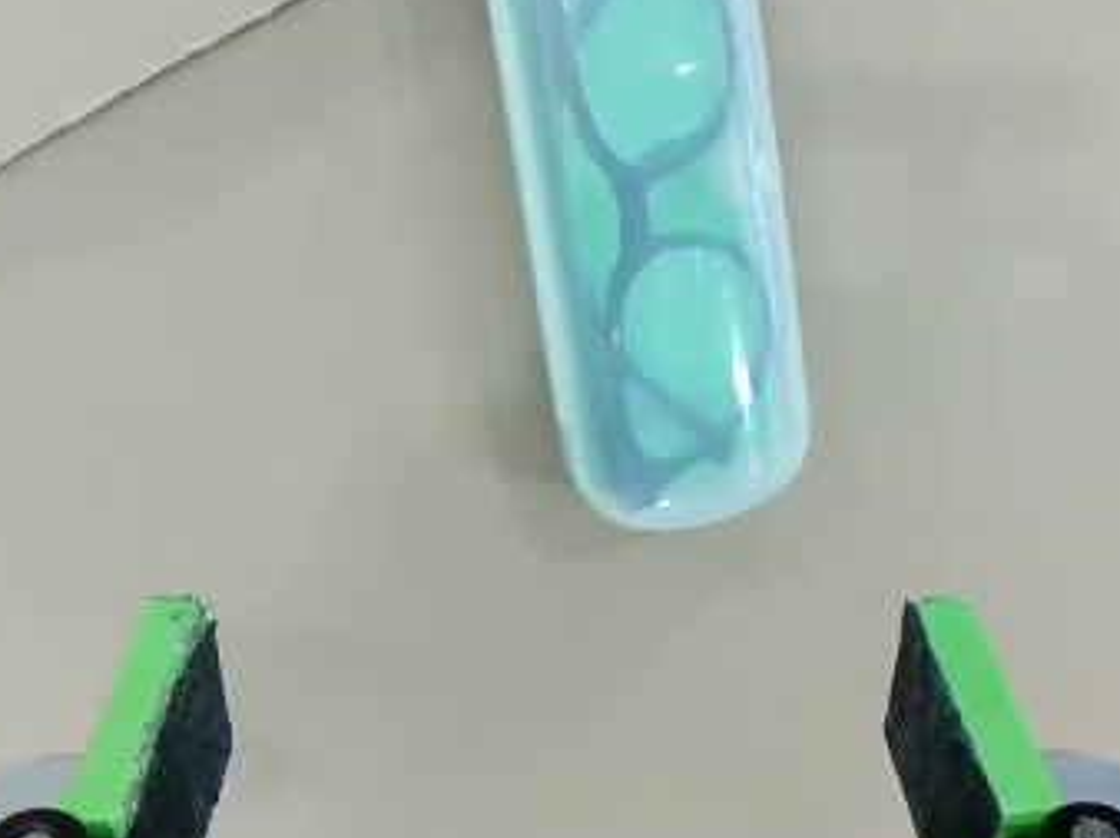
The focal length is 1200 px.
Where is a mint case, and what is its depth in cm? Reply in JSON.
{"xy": [644, 187], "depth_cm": 26.8}
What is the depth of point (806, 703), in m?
0.339
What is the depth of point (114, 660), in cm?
27.6
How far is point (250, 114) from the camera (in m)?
0.262
